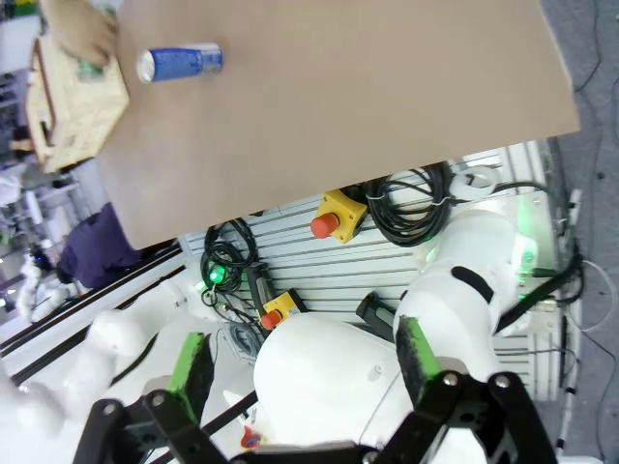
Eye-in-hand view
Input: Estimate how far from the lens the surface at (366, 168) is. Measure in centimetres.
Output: 44.7cm or so.
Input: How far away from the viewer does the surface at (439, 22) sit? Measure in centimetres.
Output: About 31.0cm from the camera.
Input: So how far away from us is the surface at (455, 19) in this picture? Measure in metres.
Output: About 0.299m.
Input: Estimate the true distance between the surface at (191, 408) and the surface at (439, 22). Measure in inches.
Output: Estimated: 15.7in.
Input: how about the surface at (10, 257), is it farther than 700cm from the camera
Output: no
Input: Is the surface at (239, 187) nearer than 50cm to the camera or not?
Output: no
